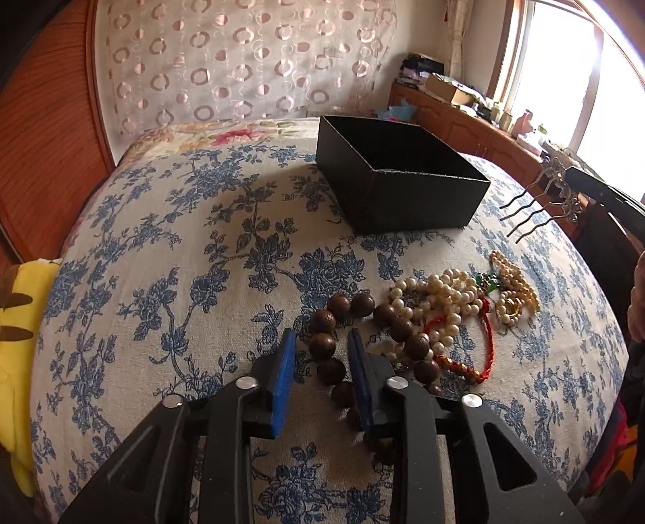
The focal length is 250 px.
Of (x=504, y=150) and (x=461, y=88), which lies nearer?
(x=504, y=150)

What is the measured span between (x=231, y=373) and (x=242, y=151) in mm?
257

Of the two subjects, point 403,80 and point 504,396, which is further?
point 403,80

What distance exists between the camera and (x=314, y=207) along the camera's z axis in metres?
0.20

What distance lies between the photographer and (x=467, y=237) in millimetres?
208

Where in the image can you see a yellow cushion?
(20,322)

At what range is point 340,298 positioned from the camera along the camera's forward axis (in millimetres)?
136

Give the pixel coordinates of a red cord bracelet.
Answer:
(479, 346)

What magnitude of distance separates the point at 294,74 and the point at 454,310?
2.08 meters

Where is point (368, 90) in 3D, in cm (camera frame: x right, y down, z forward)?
(39.1, -156.9, 165.9)

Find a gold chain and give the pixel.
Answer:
[511, 298]

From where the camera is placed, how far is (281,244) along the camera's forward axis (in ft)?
0.57

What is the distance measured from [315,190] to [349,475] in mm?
219

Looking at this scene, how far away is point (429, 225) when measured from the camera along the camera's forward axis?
20.0 centimetres

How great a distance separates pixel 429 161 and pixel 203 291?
263 millimetres

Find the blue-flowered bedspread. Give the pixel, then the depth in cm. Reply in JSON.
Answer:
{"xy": [181, 242], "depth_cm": 16.6}

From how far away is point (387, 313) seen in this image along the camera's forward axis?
0.459ft

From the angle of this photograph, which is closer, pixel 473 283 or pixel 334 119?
pixel 473 283

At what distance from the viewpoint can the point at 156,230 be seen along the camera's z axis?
0.564ft

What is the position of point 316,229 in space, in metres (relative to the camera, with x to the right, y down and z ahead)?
(-0.004, -0.035, 0.188)

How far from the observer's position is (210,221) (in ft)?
0.60
